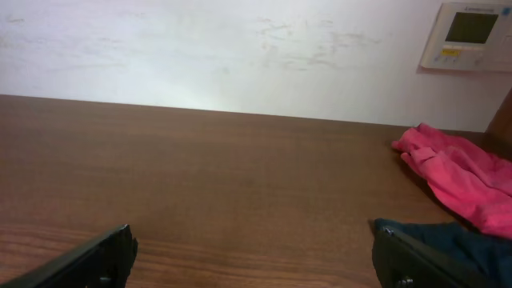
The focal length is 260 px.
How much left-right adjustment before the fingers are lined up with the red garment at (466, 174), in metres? right 0.329 metres
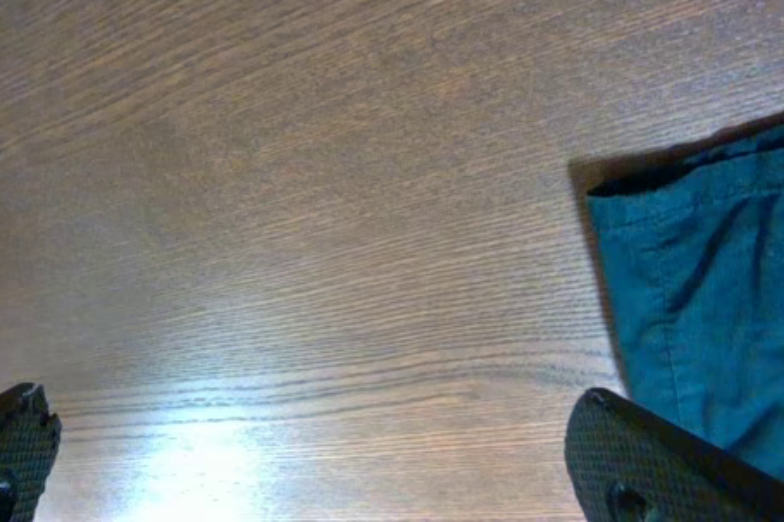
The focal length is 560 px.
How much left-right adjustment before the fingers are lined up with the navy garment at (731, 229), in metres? right 0.148 metres
